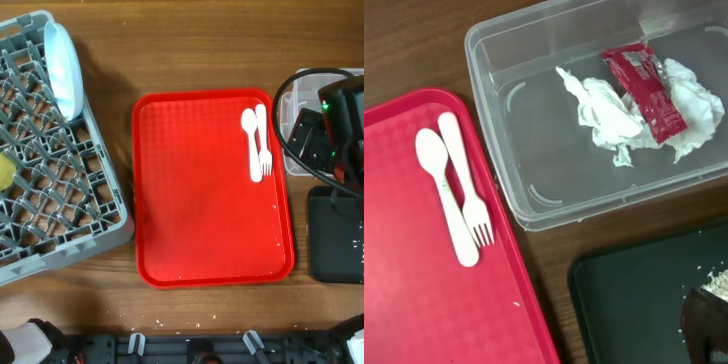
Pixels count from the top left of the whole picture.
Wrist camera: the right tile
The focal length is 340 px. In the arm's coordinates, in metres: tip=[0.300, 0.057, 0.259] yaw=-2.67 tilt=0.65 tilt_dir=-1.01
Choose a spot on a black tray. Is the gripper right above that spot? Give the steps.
Black tray: pixel (637, 295)
Going straight down, the gripper lands at: (536, 264)
Offset right in the picture: about 0.099 m
Offset up in the picture: about -0.029 m
Picture right, in the arm's axes = (cos(yaw), sin(yaw)) = (cos(-2.67), sin(-2.67)) = (-0.891, -0.454)
Picture up, in the arm's axes = (-sin(yaw), cos(yaw)) = (0.454, -0.891)
Move = offset right * picture right + offset up * picture up = 0.099 * (-0.891, -0.454) + (-0.029) * (0.454, -0.891) = (-0.101, -0.019) m
Target = tip + move = (0.300, 0.057) + (-0.101, -0.019) = (0.199, 0.038) m
Length of the move = sqrt((-0.101)^2 + (-0.019)^2) = 0.103 m
Lined up (within 0.02 m)? 0.103 >= 0.02, so no
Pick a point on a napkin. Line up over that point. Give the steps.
Napkin: pixel (627, 110)
Going straight down, the gripper lands at: (536, 264)
Offset right in the picture: about 0.092 m
Offset up in the picture: about 0.154 m
Picture right, in the arm's axes = (cos(yaw), sin(yaw)) = (cos(-2.67), sin(-2.67)) = (-0.891, -0.454)
Picture up, in the arm's axes = (-sin(yaw), cos(yaw)) = (0.454, -0.891)
Move = offset right * picture right + offset up * picture up = 0.092 * (-0.891, -0.454) + 0.154 * (0.454, -0.891) = (-0.012, -0.179) m
Target = tip + move = (0.300, 0.057) + (-0.012, -0.179) = (0.288, -0.122) m
Length of the move = sqrt((-0.012)^2 + (-0.179)^2) = 0.179 m
Lined up to begin with (within 0.02 m)? 0.179 >= 0.02, so no
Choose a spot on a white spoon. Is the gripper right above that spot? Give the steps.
White spoon: pixel (443, 189)
Going straight down, the gripper lands at: (536, 264)
Offset right in the picture: about -0.101 m
Offset up in the picture: about 0.079 m
Picture right, in the arm's axes = (cos(yaw), sin(yaw)) = (cos(-2.67), sin(-2.67)) = (-0.891, -0.454)
Picture up, in the arm's axes = (-sin(yaw), cos(yaw)) = (0.454, -0.891)
Move = offset right * picture right + offset up * picture up = -0.101 * (-0.891, -0.454) + 0.079 * (0.454, -0.891) = (0.126, -0.025) m
Target = tip + move = (0.300, 0.057) + (0.126, -0.025) = (0.426, 0.032) m
Length of the move = sqrt(0.126^2 + (-0.025)^2) = 0.128 m
Lined up (within 0.02 m)? 0.128 >= 0.02, so no
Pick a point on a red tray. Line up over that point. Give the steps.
Red tray: pixel (365, 253)
Going straight down, the gripper lands at: (536, 264)
Offset right in the picture: about -0.190 m
Offset up in the picture: about 0.010 m
Picture right, in the arm's axes = (cos(yaw), sin(yaw)) = (cos(-2.67), sin(-2.67)) = (-0.891, -0.454)
Picture up, in the arm's axes = (-sin(yaw), cos(yaw)) = (0.454, -0.891)
Move = offset right * picture right + offset up * picture up = -0.190 * (-0.891, -0.454) + 0.010 * (0.454, -0.891) = (0.174, 0.077) m
Target = tip + move = (0.300, 0.057) + (0.174, 0.077) = (0.474, 0.134) m
Length of the move = sqrt(0.174^2 + 0.077^2) = 0.190 m
Lined up to begin with (within 0.02 m)? 0.190 >= 0.02, so no
